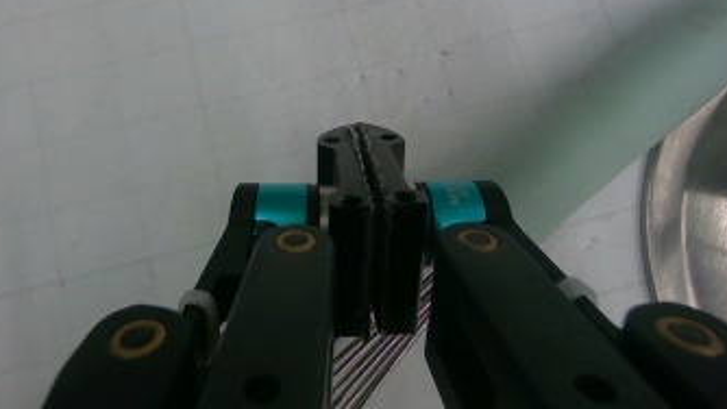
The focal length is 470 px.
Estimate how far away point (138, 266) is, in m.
0.126
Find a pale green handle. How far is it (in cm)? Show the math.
Pixel: (660, 77)
Edge pixels: (612, 55), (672, 127)
Span in pixels = sqrt((672 - 612)^2 + (127 - 55)^2) = 94 px
Real span ≈ 2.4 cm
Depth = focal length * real span / span in pixels = 470 * 2.4 / 94 = 12.0 cm
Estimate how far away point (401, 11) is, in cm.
14.0
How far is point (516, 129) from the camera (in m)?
0.133
